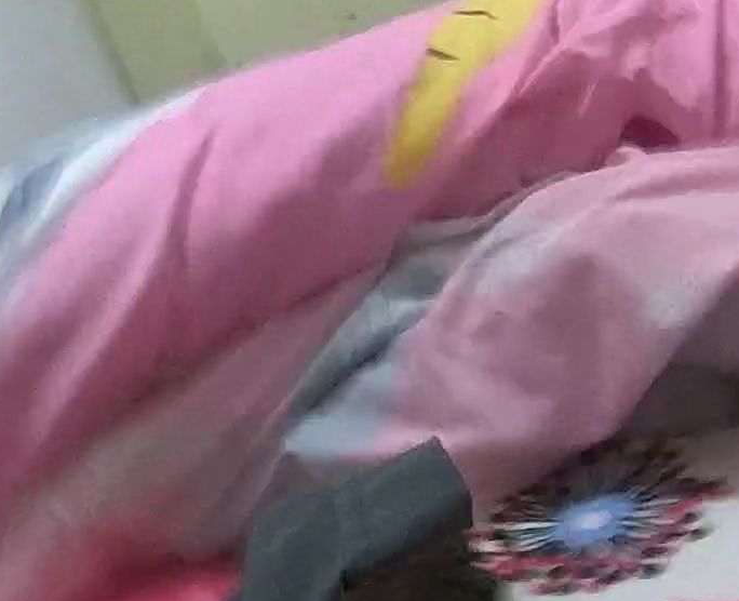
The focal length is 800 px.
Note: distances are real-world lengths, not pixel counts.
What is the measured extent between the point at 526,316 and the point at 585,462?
103mm

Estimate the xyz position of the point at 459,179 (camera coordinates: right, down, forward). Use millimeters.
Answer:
(52, -69, 457)

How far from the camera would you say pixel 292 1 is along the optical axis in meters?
2.10

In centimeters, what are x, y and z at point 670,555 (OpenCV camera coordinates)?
(14.0, 11.0, 33.8)

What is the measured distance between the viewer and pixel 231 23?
2152mm

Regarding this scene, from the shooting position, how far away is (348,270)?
0.47 meters

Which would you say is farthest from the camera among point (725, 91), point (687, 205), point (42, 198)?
point (42, 198)

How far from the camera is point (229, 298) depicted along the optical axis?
0.47 metres

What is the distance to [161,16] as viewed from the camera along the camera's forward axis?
220.3 centimetres

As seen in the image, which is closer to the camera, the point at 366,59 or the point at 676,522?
the point at 676,522

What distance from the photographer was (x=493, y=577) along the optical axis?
14.99 inches

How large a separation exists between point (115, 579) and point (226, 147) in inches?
12.12

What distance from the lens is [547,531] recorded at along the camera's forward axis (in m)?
0.40

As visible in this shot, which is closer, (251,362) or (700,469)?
(700,469)

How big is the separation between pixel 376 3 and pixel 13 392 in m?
1.81

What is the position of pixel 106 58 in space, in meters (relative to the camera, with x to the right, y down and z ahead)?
(-0.767, -0.761, 2.299)

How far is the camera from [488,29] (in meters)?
0.46

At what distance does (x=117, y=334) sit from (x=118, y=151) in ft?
0.42

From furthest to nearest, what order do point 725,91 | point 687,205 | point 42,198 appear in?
point 42,198 → point 725,91 → point 687,205

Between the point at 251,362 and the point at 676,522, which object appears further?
the point at 251,362

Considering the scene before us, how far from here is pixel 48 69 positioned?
2075mm

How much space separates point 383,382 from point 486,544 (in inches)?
4.20

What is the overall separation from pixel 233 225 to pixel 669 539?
11.21 inches
